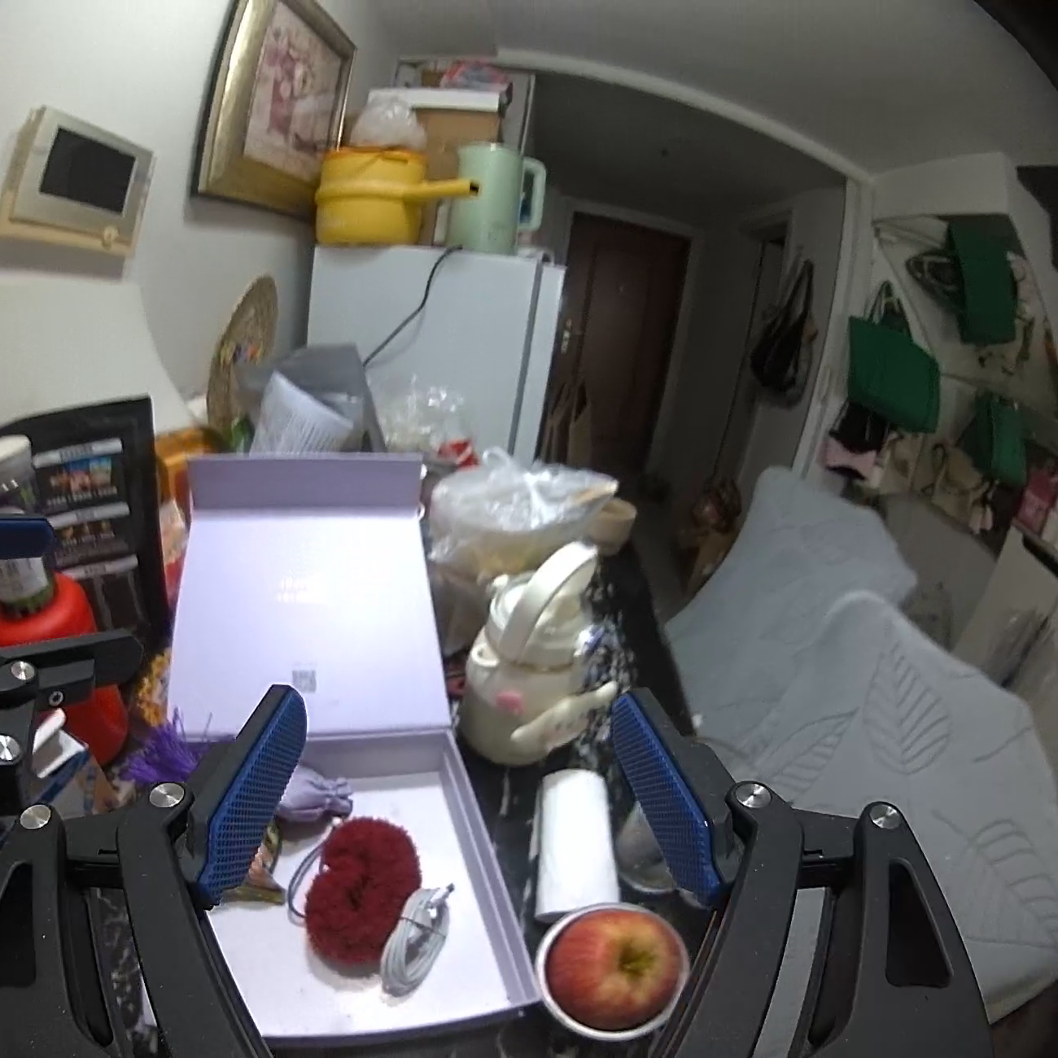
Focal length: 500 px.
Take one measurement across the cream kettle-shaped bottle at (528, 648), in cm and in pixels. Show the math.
True size ≈ 14.5 cm
Edges: (518, 575), (545, 756)
Apparent size = √((545 - 518)² + (756 - 575)²) = 183 px
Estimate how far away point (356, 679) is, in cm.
37.9
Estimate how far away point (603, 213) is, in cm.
292.8
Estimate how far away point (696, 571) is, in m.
2.16
